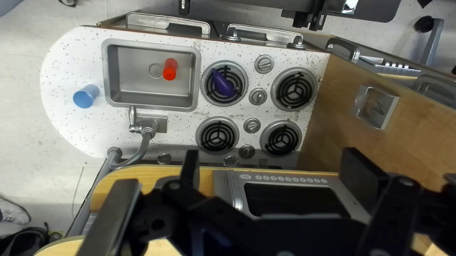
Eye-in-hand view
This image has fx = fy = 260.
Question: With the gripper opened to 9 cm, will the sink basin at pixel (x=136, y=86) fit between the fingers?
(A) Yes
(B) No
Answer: B

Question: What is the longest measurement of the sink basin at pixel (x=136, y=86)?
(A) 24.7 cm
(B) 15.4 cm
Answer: A

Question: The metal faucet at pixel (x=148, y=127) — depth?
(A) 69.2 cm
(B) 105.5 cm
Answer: A

